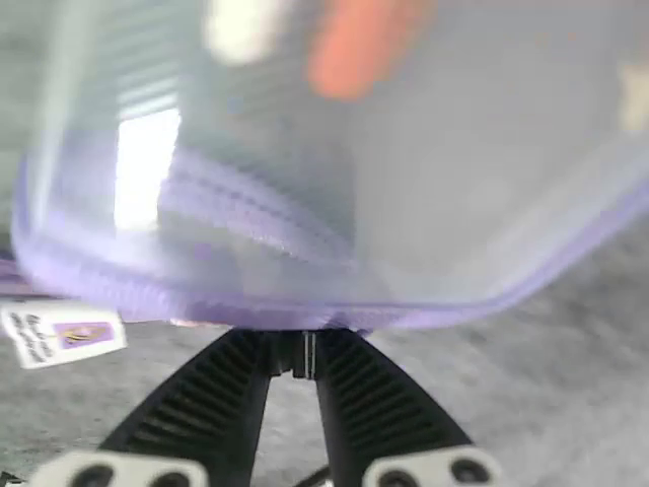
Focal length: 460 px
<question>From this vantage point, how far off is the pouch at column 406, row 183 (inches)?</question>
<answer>4.5 in</answer>
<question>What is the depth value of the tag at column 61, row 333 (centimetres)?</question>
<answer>15.2 cm</answer>
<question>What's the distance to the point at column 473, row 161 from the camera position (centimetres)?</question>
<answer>11.2 cm</answer>
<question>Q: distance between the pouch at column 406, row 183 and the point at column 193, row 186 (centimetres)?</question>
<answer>5.1 cm</answer>
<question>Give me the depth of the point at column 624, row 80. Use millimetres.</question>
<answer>108 mm</answer>
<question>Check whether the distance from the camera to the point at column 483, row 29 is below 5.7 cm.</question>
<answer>no</answer>
